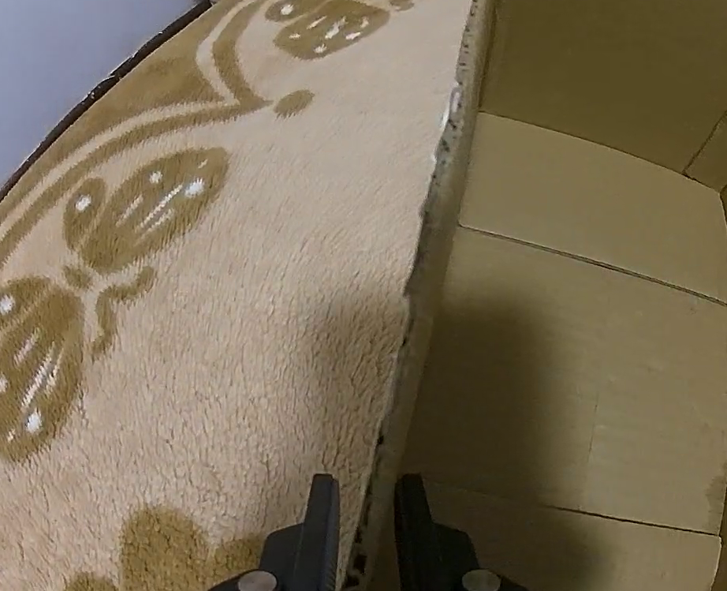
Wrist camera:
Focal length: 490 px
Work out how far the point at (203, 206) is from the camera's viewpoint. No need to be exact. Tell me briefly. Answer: The camera is separated from the point at (203, 206) by 9 inches.
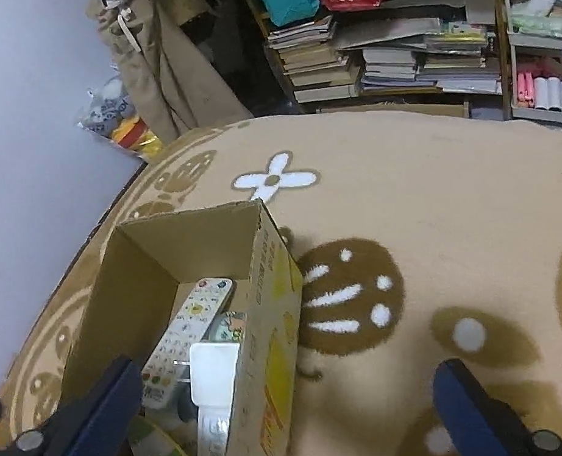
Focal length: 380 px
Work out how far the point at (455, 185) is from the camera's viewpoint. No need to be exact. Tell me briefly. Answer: The camera is separated from the point at (455, 185) by 14 inches.
